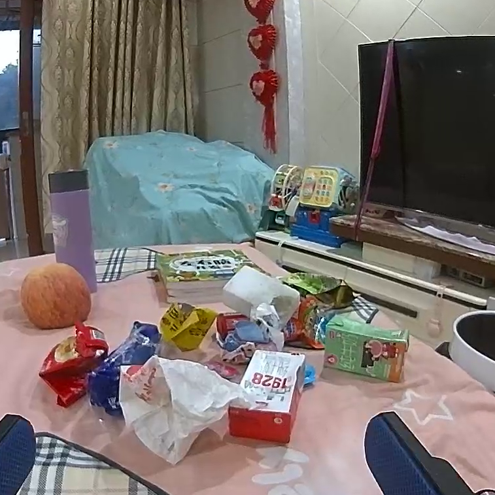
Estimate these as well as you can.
the yellow wrapper at (184, 324) span across: 2 in
the yellow wrapper at (184, 324) range from camera: 16 in
camera range to the white packet at (170, 401): 10 in
